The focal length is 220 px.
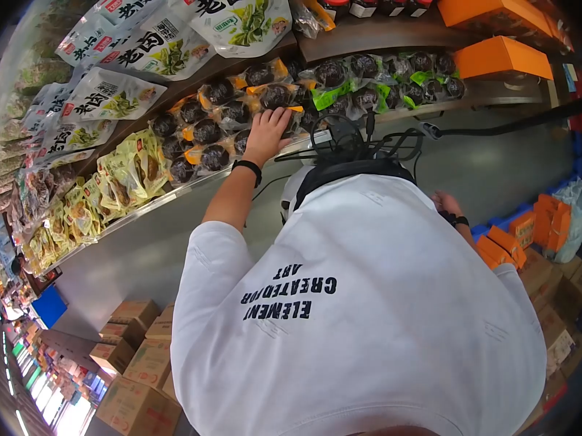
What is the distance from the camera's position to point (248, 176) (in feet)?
1.45

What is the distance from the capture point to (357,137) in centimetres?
61.2

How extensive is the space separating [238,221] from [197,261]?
111 millimetres

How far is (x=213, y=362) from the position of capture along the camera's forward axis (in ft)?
0.52

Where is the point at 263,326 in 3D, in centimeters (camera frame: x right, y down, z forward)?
(-2.3, 9.4, 17.6)

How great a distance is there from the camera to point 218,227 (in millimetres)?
328

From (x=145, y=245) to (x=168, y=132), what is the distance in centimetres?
126.8

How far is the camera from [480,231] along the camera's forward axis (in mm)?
1202

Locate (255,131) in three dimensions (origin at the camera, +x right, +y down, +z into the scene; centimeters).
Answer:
(-8.8, -21.7, 52.7)

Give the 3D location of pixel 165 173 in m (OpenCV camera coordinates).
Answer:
(-0.417, -0.152, 0.653)

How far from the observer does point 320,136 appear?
0.62 metres

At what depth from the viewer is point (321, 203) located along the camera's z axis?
335 millimetres

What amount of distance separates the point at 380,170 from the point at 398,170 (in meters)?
0.05

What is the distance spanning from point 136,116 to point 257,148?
38.9 cm

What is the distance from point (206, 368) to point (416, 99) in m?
0.77

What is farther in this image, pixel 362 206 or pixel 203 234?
pixel 203 234

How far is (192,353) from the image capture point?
0.536 ft

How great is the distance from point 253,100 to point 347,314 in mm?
599

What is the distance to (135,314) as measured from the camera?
5.105ft
